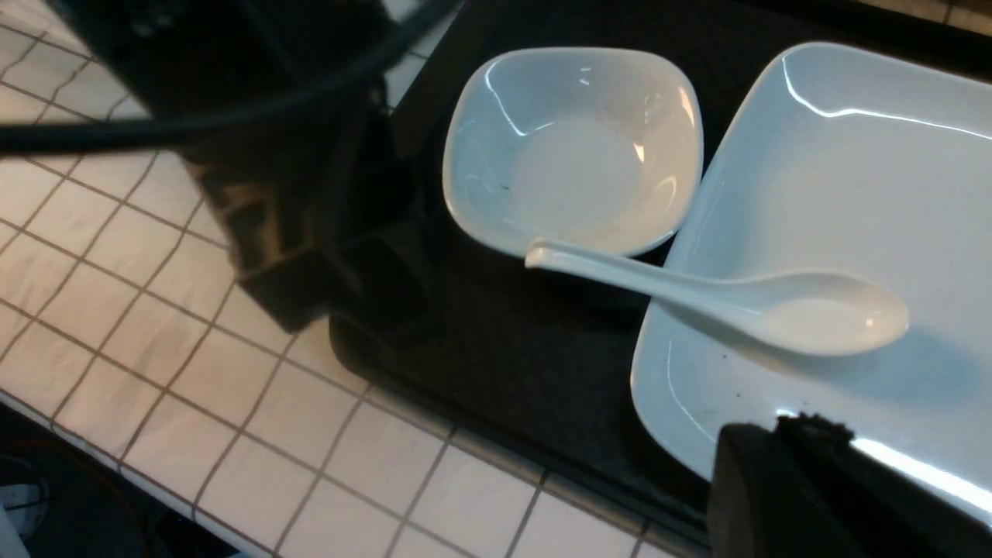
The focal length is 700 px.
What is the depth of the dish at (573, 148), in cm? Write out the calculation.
True span ≈ 12.8 cm
Edges: (445, 152), (701, 152)
Span in pixels = 701 - 445 = 256 px
Distance = focal length · true span / span in pixels = 700 · 12.8 / 256 = 35.0 cm
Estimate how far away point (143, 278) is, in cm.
39.0
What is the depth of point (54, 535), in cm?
108.6
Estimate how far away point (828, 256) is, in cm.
34.5
